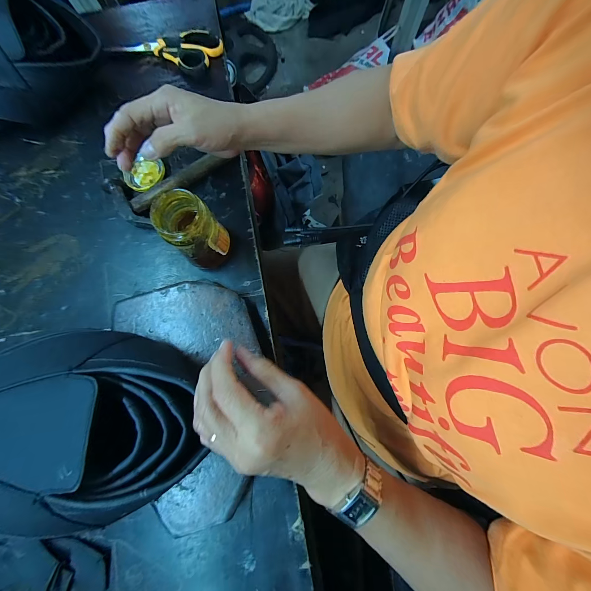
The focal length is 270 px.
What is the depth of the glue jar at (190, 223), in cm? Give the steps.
Opposite edges: (158, 197), (225, 260)
True size: about 10.7 cm
Size in the image = sqrt((225 - 158)^2 + (260 - 197)^2) = 92 px
Distance from the camera = focal length * true size / size in the image = 270 * 10.7 / 92 = 31.4 cm
